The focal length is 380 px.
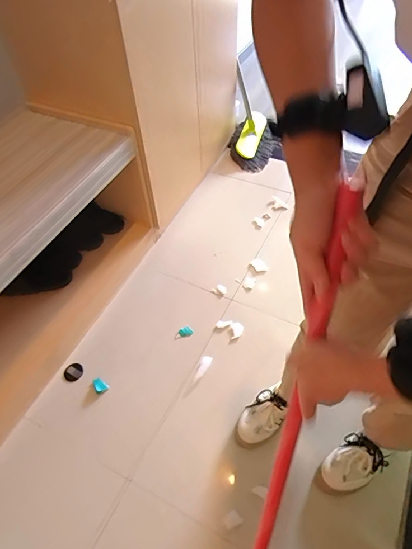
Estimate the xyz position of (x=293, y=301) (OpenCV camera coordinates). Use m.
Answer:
(0.294, 0.092, 1.269)

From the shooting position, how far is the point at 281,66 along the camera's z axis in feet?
1.200

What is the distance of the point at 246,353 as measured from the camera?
3.745 feet

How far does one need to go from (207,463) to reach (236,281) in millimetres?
603

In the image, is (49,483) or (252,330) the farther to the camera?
(252,330)

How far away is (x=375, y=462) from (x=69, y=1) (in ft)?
5.117

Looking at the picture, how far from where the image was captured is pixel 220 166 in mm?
1798

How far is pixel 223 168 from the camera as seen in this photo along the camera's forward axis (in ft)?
5.910

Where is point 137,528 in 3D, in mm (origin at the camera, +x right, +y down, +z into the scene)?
(-158, 590, 872)

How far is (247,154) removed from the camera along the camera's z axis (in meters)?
1.770

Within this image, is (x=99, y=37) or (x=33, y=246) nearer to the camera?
(x=33, y=246)

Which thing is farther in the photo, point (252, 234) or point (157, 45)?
point (252, 234)

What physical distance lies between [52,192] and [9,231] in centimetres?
15.5

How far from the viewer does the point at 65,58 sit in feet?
4.389

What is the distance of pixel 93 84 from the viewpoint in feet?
4.923

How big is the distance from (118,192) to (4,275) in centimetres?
64.5

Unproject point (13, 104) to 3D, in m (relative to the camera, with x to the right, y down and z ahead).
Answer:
(-0.659, -0.582, 1.287)

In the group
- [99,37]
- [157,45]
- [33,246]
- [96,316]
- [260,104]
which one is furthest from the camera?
[260,104]

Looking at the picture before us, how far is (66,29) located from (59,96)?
247 millimetres

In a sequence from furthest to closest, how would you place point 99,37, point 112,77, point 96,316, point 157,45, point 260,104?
point 260,104, point 112,77, point 99,37, point 96,316, point 157,45

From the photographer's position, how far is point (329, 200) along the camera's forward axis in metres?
0.357

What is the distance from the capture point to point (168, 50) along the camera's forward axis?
3.746ft

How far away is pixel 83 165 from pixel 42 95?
539 mm
